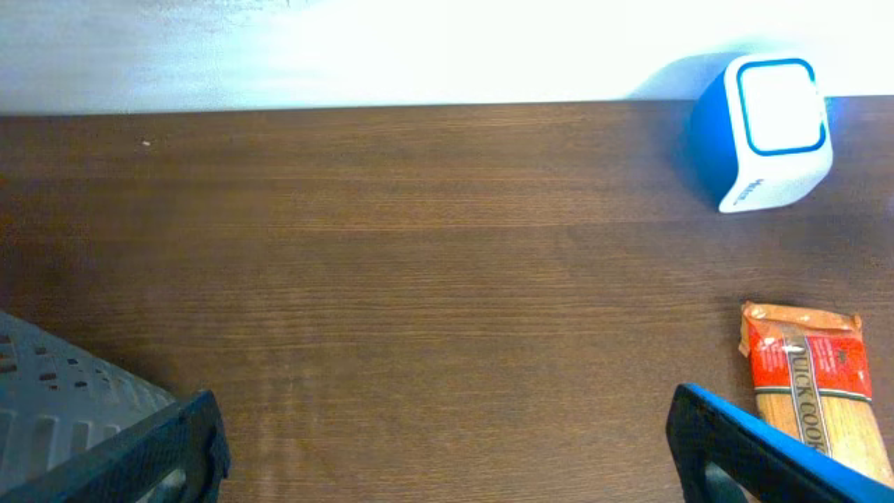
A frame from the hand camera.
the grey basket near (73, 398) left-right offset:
Left by 18.2 centimeters
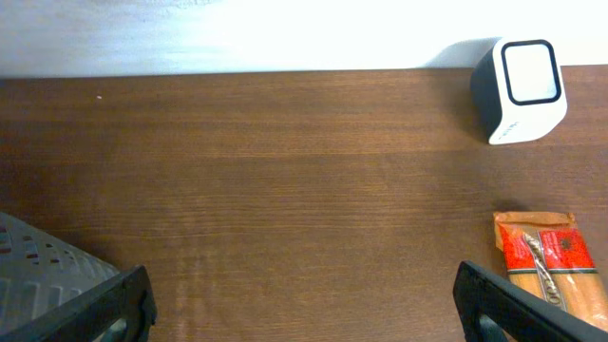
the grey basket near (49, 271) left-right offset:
Left by 18.2 centimeters
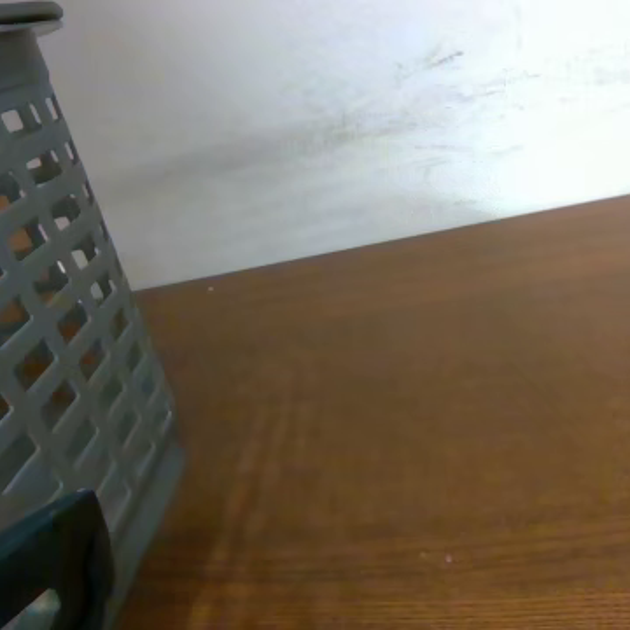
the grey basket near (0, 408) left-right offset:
Left by 16.7 centimeters
